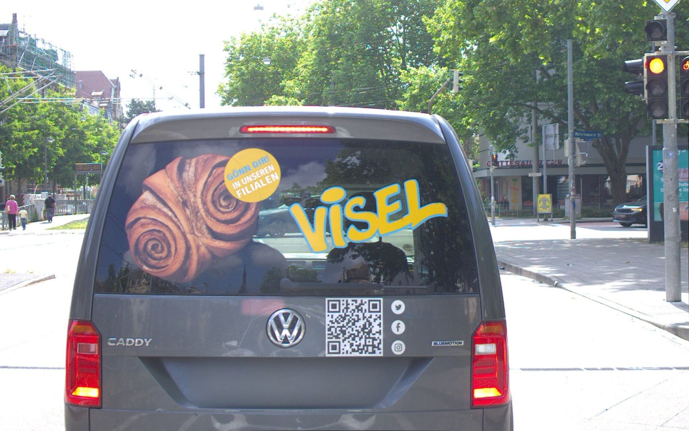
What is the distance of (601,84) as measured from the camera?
211 feet

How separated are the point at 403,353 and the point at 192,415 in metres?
0.75

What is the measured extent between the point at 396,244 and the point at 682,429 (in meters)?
4.54

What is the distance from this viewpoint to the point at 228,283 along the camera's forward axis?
13.5 feet

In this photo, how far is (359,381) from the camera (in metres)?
4.29

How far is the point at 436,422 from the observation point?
4215 millimetres

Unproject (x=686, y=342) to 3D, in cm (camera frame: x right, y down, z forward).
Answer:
(351, 133, 1255)

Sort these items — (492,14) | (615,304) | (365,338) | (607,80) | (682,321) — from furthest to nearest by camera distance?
(607,80)
(492,14)
(615,304)
(682,321)
(365,338)

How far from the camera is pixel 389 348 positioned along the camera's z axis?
4.21 m

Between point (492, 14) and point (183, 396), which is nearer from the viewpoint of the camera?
point (183, 396)

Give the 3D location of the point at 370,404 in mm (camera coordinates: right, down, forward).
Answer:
(98, 660, 4232)

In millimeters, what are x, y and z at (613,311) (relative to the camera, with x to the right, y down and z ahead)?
(3439, 1265, 15566)

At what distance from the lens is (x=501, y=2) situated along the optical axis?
35.2 metres

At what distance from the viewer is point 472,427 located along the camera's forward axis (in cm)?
426

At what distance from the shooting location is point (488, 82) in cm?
7103

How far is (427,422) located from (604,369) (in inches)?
270

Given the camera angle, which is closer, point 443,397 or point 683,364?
point 443,397

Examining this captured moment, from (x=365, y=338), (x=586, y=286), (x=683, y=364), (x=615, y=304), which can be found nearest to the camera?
(x=365, y=338)

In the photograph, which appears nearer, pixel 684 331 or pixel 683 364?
pixel 683 364

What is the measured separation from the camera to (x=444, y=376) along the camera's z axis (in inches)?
168

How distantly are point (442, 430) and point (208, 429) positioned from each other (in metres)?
0.80

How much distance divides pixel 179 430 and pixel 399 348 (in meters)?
0.80

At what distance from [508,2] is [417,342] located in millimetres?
31942
